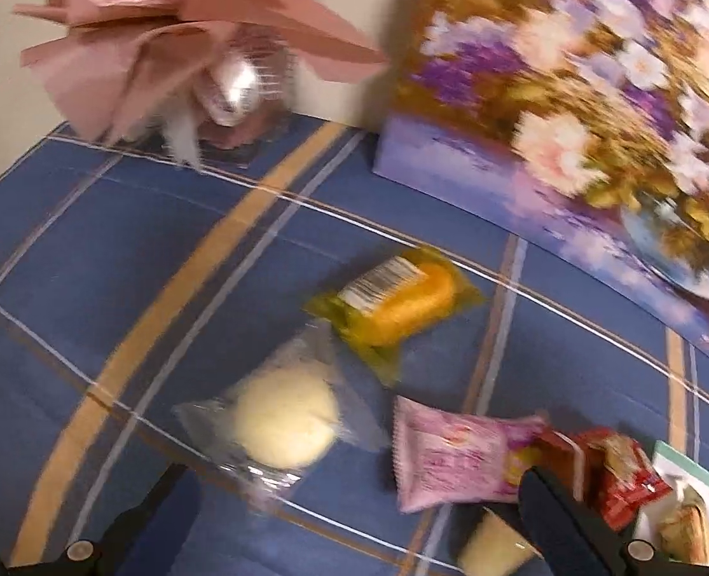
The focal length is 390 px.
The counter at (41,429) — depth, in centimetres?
~19.5 centimetres

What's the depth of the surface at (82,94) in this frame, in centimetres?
~22.2 centimetres

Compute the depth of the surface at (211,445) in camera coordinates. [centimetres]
~21.0 centimetres

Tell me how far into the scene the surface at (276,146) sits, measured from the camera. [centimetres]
~40.1 centimetres

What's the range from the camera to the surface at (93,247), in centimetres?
~29.5 centimetres

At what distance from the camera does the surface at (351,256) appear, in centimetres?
~31.2 centimetres

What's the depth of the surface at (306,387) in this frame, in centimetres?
~20.1 centimetres

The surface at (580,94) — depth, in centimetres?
~25.6 centimetres

